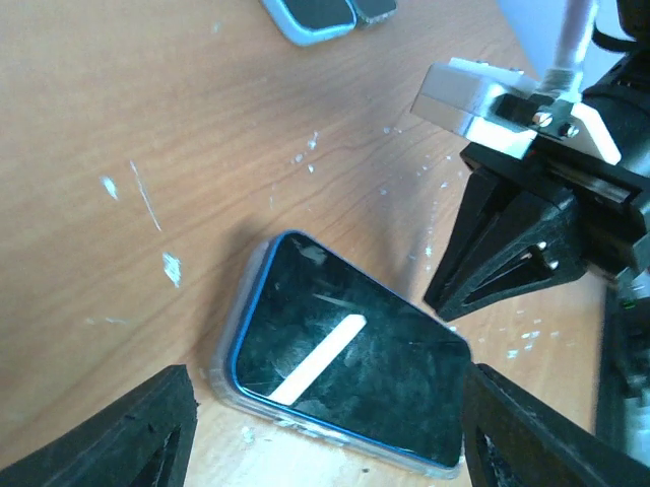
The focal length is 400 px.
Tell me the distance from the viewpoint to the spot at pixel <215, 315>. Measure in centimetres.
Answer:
around 16.0 cm
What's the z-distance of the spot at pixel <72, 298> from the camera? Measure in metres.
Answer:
around 0.130 m
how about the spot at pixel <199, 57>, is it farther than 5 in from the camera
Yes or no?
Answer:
yes
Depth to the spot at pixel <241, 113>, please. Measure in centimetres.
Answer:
around 20.3 cm
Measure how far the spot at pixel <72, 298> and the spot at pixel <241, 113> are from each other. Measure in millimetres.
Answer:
around 120 mm
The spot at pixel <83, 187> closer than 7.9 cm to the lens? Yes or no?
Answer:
no
